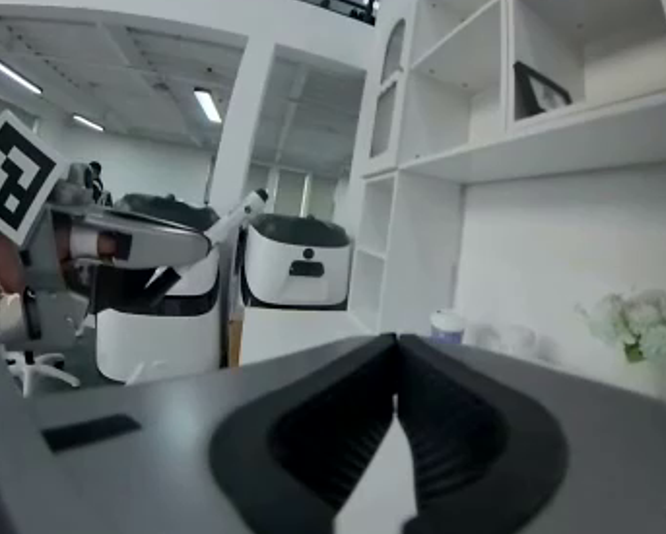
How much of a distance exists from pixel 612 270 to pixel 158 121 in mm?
6366

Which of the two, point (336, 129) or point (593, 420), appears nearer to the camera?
point (593, 420)

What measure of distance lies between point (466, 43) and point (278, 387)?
0.800 m

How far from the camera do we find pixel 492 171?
1.968ft

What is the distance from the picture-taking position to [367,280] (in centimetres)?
110.2

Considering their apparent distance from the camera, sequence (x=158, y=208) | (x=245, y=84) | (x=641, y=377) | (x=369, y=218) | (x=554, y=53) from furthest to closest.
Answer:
1. (x=245, y=84)
2. (x=158, y=208)
3. (x=369, y=218)
4. (x=554, y=53)
5. (x=641, y=377)

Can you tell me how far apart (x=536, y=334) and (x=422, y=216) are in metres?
0.443

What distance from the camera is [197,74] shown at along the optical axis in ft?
9.772

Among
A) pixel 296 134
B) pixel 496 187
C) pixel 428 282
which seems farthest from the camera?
pixel 296 134

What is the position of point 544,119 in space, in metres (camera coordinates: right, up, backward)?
(0.294, 0.198, -0.300)

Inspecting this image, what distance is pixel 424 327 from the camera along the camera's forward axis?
87.7 cm

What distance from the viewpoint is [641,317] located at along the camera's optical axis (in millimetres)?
236

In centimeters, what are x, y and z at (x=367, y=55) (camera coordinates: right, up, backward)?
(22.6, 179.4, -206.0)

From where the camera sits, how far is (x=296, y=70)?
2.485 m

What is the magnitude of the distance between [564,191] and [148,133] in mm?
6968

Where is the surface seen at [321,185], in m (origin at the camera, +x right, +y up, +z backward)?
(-0.313, 1.880, -6.713)

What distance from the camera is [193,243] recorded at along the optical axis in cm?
23.0

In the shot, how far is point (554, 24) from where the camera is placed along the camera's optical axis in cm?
34.3

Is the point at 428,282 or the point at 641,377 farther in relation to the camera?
the point at 428,282

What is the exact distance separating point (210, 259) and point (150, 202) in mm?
378

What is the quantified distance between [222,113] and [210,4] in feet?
6.948

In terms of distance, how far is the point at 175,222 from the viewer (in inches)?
50.30

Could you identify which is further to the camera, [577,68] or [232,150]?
[232,150]
